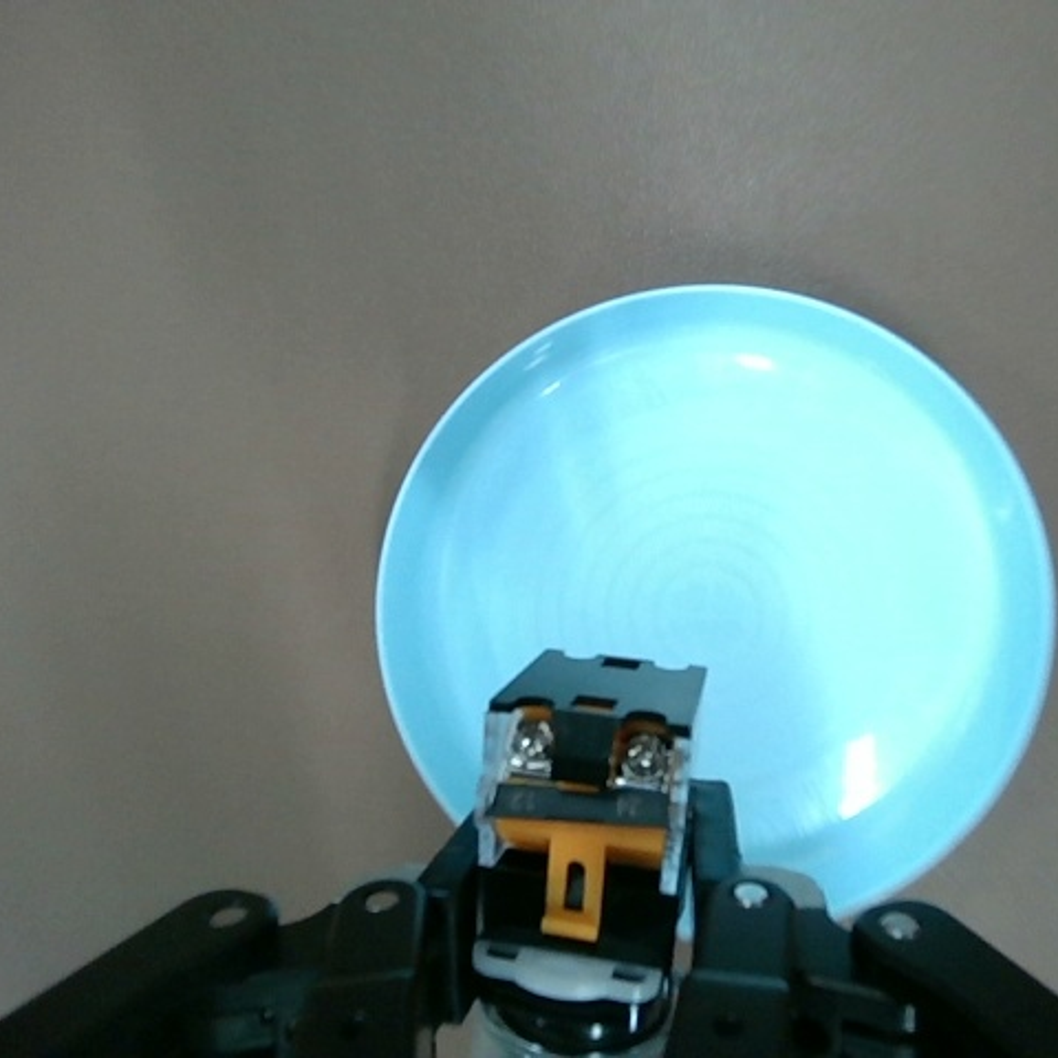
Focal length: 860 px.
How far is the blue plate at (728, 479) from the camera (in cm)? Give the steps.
Physical size ≈ 18.4 cm
Opposite edges: (397, 499), (1047, 662)
Size in pixels = √((1047 − 397)² + (662 − 499)²) = 670 px
Depth = focal length × physical size / size in pixels = 860 × 18.4 / 670 = 23.6 cm
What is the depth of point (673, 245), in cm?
23.7
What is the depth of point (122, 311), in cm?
24.4
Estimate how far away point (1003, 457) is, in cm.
22.5
